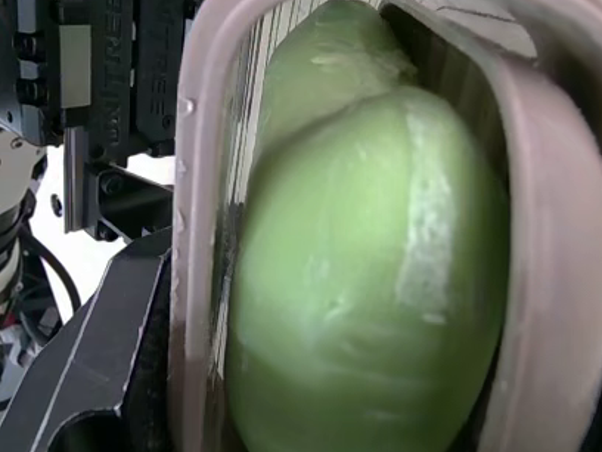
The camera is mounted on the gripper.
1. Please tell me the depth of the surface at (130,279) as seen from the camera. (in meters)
0.069 m
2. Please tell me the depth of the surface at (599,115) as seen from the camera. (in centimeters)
6.5 cm
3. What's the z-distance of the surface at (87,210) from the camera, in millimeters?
138 mm
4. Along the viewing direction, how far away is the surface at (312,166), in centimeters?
6.1 cm
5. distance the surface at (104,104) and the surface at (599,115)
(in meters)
0.106 m
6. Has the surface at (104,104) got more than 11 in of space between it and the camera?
no
